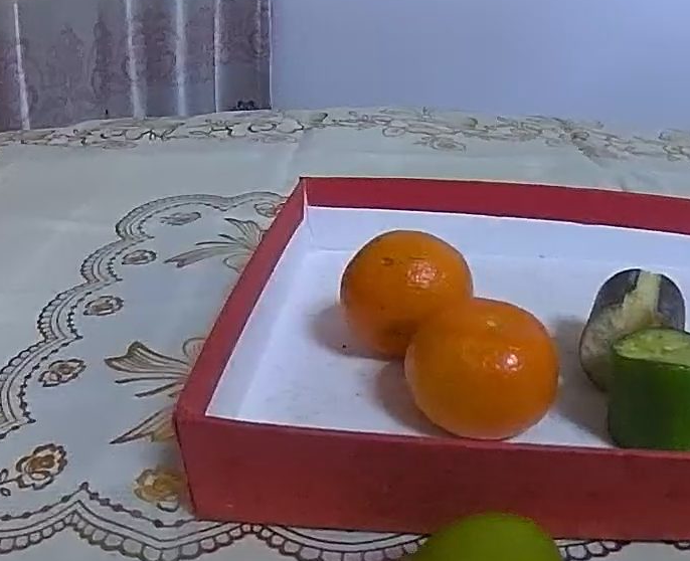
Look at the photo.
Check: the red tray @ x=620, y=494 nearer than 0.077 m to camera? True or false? False
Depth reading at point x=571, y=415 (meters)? From where the picture was taken, point x=571, y=415 is about 0.23 m away.
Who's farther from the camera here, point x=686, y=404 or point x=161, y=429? In terms of distance to the camera, between point x=686, y=404 and point x=161, y=429 the larger belongs to point x=161, y=429.
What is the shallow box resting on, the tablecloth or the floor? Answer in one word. Tablecloth
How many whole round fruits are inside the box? There are two whole round fruits inside the box.
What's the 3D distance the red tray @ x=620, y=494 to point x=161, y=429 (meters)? Taking depth into account, the red tray @ x=620, y=494 and point x=161, y=429 are 0.14 m apart.
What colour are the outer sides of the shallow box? Dark red
